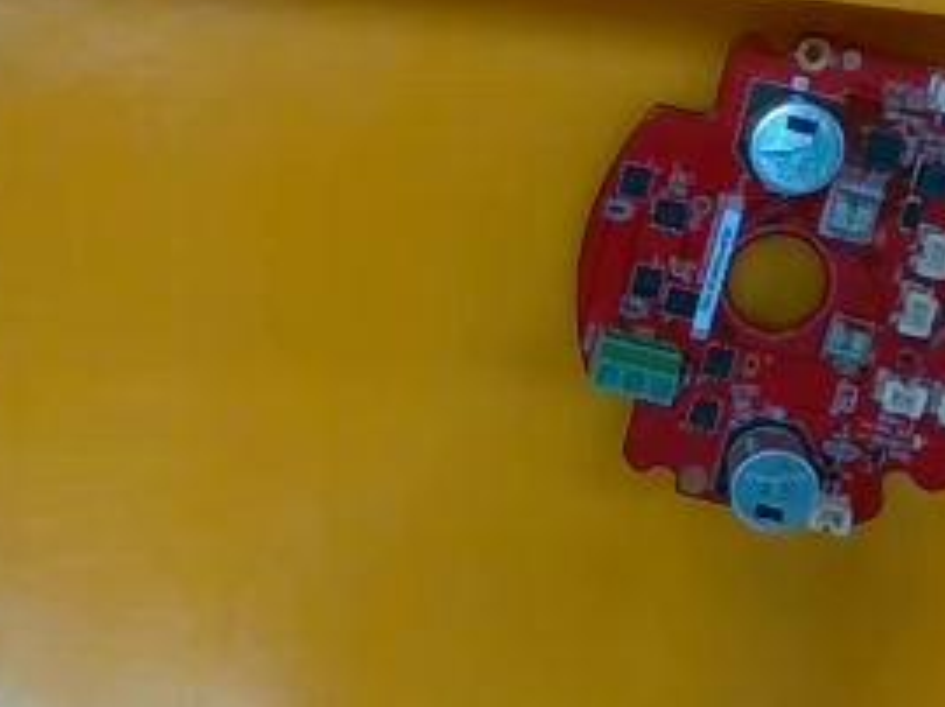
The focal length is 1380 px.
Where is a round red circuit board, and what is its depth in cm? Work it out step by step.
Pixel: (820, 278)
Opposite edges: (716, 497), (932, 65)
Span in the image = sqrt((932 - 716)^2 + (497 - 65)^2) = 483 px
True span: about 9.0 cm
Depth = focal length * true span / span in the image = 1380 * 9.0 / 483 = 25.7 cm
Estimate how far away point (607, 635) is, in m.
0.286
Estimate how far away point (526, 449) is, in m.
0.272
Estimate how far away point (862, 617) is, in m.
0.290
